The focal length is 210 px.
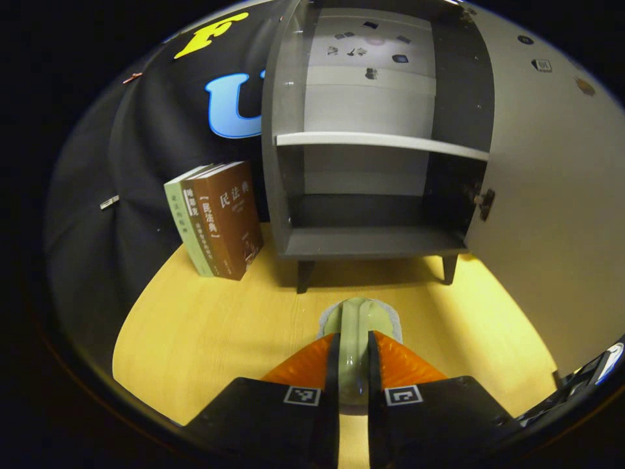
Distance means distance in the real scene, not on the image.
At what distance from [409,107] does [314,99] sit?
26.1 centimetres

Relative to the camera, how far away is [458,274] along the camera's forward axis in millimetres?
410

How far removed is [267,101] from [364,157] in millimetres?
368

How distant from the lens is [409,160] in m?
0.513

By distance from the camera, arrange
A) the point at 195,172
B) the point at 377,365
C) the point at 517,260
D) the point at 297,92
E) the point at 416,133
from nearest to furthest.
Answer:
the point at 377,365 → the point at 517,260 → the point at 297,92 → the point at 195,172 → the point at 416,133

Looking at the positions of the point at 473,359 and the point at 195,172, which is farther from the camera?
the point at 195,172

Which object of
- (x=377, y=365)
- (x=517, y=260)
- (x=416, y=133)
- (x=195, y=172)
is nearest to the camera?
(x=377, y=365)

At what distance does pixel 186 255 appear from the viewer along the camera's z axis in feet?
1.885

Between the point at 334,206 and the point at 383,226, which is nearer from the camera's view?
the point at 383,226

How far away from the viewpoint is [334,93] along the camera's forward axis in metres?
0.430

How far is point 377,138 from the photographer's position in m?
0.246

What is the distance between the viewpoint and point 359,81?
40.2 centimetres

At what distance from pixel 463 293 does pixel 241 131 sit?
0.847m

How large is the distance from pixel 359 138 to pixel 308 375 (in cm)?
29.0

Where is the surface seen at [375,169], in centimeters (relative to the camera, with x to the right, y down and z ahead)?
(17.0, -21.1, 53.8)

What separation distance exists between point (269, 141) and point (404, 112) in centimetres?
42.2

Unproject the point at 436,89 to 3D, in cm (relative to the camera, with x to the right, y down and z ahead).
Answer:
(31.9, -47.8, 36.9)

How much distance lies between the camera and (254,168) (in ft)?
2.251

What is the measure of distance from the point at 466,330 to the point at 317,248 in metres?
0.341

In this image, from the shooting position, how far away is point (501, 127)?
6.94 inches

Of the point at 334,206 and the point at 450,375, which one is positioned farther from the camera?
the point at 334,206

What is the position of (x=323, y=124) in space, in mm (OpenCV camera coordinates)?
(15, -331, 484)

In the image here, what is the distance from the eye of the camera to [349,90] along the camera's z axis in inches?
16.63
